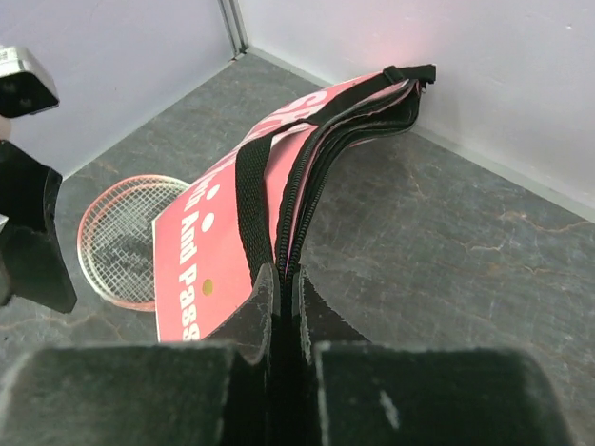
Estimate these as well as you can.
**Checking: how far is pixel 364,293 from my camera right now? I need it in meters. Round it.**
About 0.47 metres

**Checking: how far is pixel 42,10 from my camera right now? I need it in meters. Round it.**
About 0.56 metres

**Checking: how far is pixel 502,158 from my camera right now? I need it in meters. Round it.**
About 0.54 metres

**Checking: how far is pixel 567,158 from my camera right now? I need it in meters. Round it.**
About 0.48 metres

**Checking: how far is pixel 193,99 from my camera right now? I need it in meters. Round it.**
About 0.73 metres

